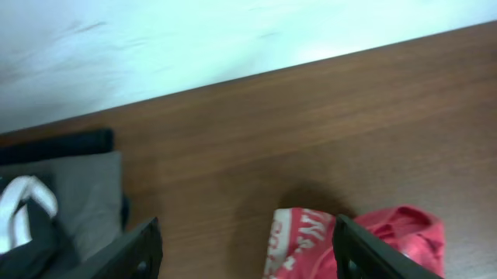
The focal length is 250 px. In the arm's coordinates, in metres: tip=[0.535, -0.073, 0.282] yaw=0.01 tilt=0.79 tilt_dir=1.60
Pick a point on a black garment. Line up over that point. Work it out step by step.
Black garment: pixel (88, 142)
Where the gripper would land: (250, 228)
Error right in the picture ≈ -0.253 m
Error up in the picture ≈ 0.121 m
Picture right, in the arm's axes = (cos(yaw), sin(yaw)) = (cos(0.01), sin(0.01)) = (1.000, 0.010)
Picture up, in the arm's axes = (-sin(yaw), cos(yaw)) = (-0.010, 1.000)
Move = error right × picture right + error up × picture up = -0.253 × (1.000, 0.010) + 0.121 × (-0.010, 1.000) = (-0.254, 0.118) m
Goal = tip + move = (0.535, -0.073) + (-0.254, 0.118) = (0.281, 0.045) m
Distance to move = √((-0.254)² + 0.118²) = 0.280 m
Lined up before the move (within 0.02 m)? 0.280 ≥ 0.02, so no
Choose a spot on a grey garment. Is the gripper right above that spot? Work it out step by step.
Grey garment: pixel (87, 174)
Where the gripper would land: (250, 228)
Error right in the picture ≈ -0.208 m
Error up in the picture ≈ 0.061 m
Picture right, in the arm's axes = (cos(yaw), sin(yaw)) = (cos(0.01), sin(0.01)) = (1.000, 0.010)
Picture up, in the arm's axes = (-sin(yaw), cos(yaw)) = (-0.010, 1.000)
Move = error right × picture right + error up × picture up = -0.208 × (1.000, 0.010) + 0.061 × (-0.010, 1.000) = (-0.209, 0.059) m
Goal = tip + move = (0.535, -0.073) + (-0.209, 0.059) = (0.326, -0.014) m
Distance to move = √((-0.209)² + 0.059²) = 0.217 m
Lined up (within 0.02 m)? 0.217 ≥ 0.02, so no
